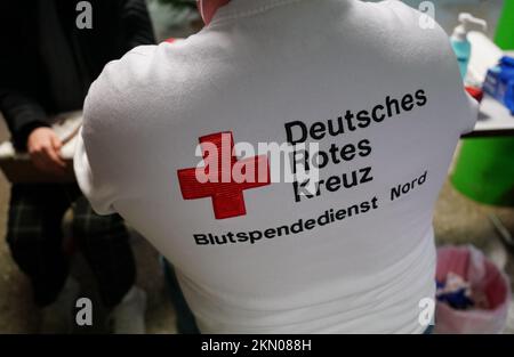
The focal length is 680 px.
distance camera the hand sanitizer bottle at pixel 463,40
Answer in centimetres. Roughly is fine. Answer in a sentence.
From the lens, the hand sanitizer bottle at pixel 463,40 is about 142 cm away.
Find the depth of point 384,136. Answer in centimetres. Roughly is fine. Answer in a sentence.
Along the camera's viewing axis, point 384,136 is 96 cm out.
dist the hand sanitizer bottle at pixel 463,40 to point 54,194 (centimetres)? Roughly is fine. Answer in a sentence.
The distance from the hand sanitizer bottle at pixel 463,40 to point 54,194 is 95 cm.
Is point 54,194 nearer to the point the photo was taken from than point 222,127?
No.
